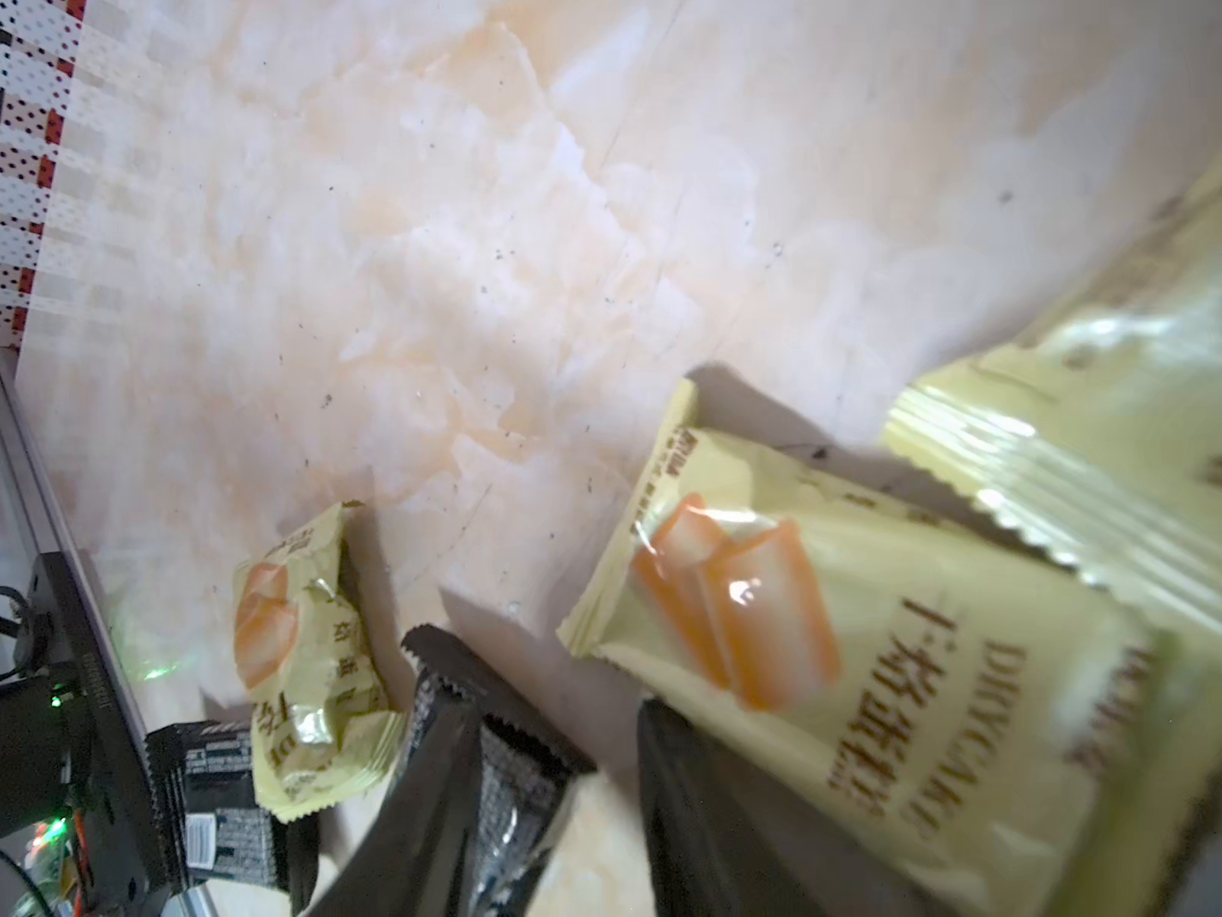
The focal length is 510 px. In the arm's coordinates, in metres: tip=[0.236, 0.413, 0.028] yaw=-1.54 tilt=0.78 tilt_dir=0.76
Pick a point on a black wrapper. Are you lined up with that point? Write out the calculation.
Black wrapper: at (512, 778)
Where the gripper would land if lowered straight down: (599, 712)
Error right in the image ≈ -0.012 m
Error up in the image ≈ -0.011 m
Image right, in the arm's axes = (cos(yaw), sin(yaw)) = (cos(-1.54), sin(-1.54)) = (0.031, -1.000)
Image up, in the arm's axes = (-sin(yaw), cos(yaw)) = (1.000, 0.031)
Move = error right × image right + error up × image up = -0.012 × (0.031, -1.000) + (-0.011) × (1.000, 0.031) = (-0.011, 0.012) m
New position = tip + move = (0.236, 0.413) + (-0.011, 0.012) = (0.225, 0.425) m
Distance to move = √((-0.011)² + 0.012²) = 0.016 m
Lined up (within 0.02 m)? 0.016 < 0.02, so yes
